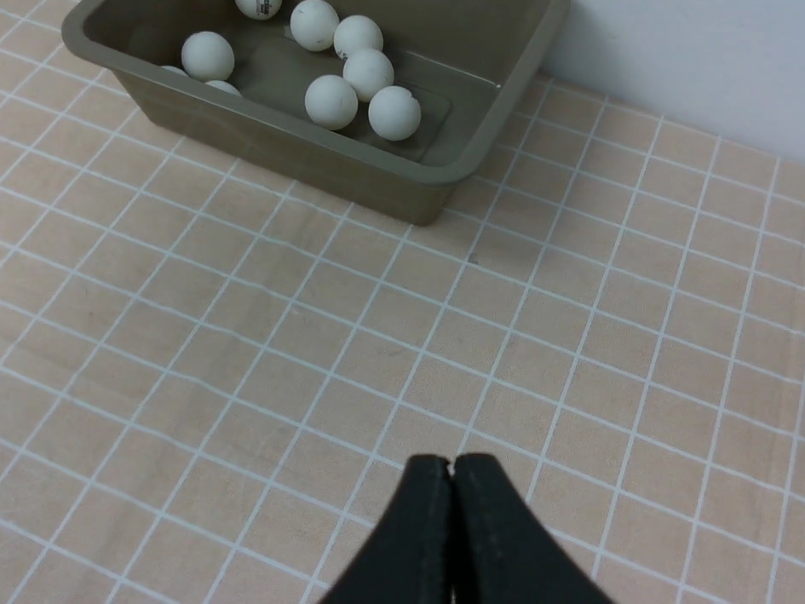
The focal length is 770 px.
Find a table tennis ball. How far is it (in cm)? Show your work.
Location: (393, 108)
Endpoints: (394, 86), (394, 140)
Size in pixels = 140 - 86 = 54 px
True size ≈ 4.0 cm
Distance from the camera = focal length · true size / size in pixels = 770 · 4.0 / 54 = 57.0 cm
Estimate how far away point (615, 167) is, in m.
0.602
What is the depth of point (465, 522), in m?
0.096
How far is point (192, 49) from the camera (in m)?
0.594
